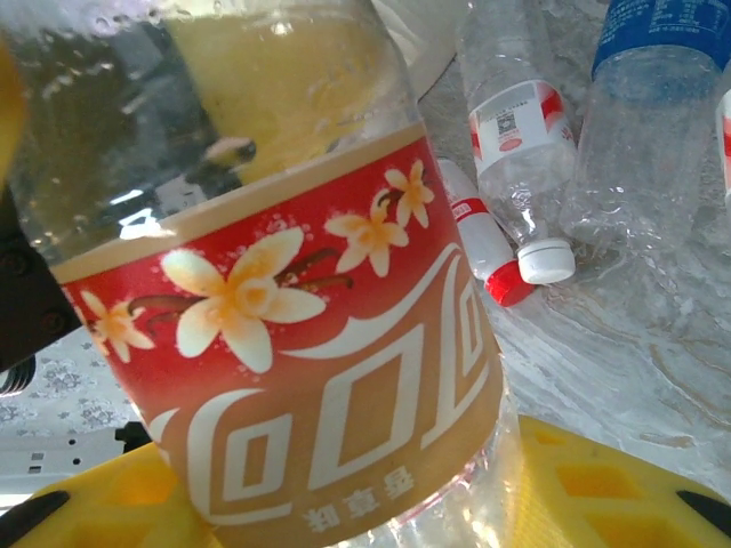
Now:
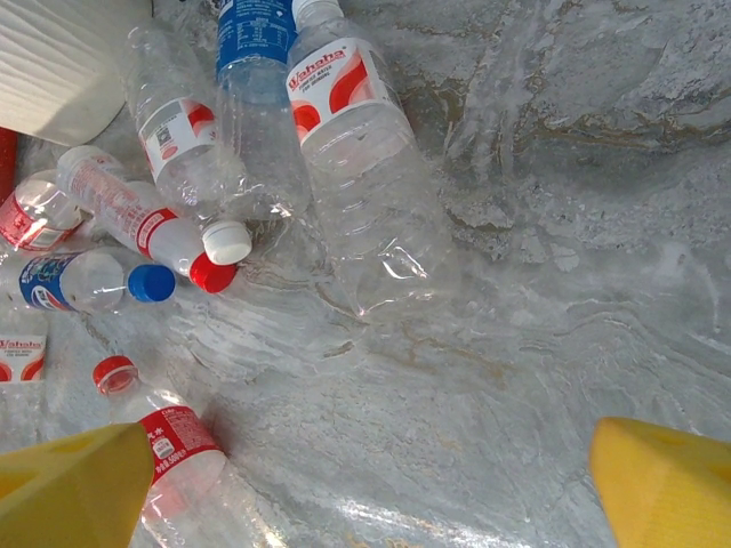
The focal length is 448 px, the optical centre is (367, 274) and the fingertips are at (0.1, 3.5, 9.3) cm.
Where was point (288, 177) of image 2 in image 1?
[663, 208]
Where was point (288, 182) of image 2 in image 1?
[661, 214]
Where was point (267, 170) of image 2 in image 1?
[637, 193]
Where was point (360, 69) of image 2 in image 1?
out of view
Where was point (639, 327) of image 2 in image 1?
out of view
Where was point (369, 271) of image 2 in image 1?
out of view
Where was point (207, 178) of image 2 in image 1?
[550, 184]
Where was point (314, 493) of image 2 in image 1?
out of view
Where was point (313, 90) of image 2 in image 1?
out of view
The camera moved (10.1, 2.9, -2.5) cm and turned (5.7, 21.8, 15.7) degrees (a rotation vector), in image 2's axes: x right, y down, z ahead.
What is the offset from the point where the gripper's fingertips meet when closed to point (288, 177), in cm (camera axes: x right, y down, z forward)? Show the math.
In image 1: (663, 208)
Lens distortion: small
With the camera's turn undone = (663, 208) rotated by (-5.7, -21.8, -15.7) degrees = (441, 215)
Parallax in x = 441 - 288 = 153 px
Pixels from centre = 441 - 367 = 74 px
Depth = (focal length * move right - pixels from centre * move ahead) / parallax = (448 * 10.1 - 74 * (-2.5)) / 153 = (4524.8 - (-185)) / 153 = 4709.8 / 153 = 30.8 cm
Right of the camera = (x - centre x) * depth / focal length = (288 - 367) * 30.8 / 448 = -5.4 cm
Down from the camera = (y - centre y) * depth / focal length = (177 - 274) * 30.8 / 448 = -6.7 cm
Offset = (right, down, depth) - fingertips = (-5.4, -6.7, 30.8) - (0.1, 3.5, 9.3) = (-5.5, -10.2, 21.5) cm
Is that point where the fingertips would close? no
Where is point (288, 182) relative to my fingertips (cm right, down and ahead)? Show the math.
In image 1: (661, 214)
Lens distortion: small
With the camera's turn undone = (661, 214) rotated by (-5.7, -21.8, -15.7) degrees = (441, 220)
Parallax in x = 441 - 288 = 153 px
Pixels from centre = 441 - 367 = 74 px
Depth = (focal length * move right - pixels from centre * move ahead) / parallax = (448 * 10.1 - 74 * (-2.5)) / 153 = (4524.8 - (-185)) / 153 = 4709.8 / 153 = 30.8 cm
Right of the camera = (x - centre x) * depth / focal length = (288 - 367) * 30.8 / 448 = -5.4 cm
Down from the camera = (y - centre y) * depth / focal length = (182 - 274) * 30.8 / 448 = -6.3 cm
Offset = (right, down, depth) - fingertips = (-5.4, -6.3, 30.8) - (0.1, 3.5, 9.3) = (-5.5, -9.8, 21.5) cm
Is that point where the fingertips would close? no
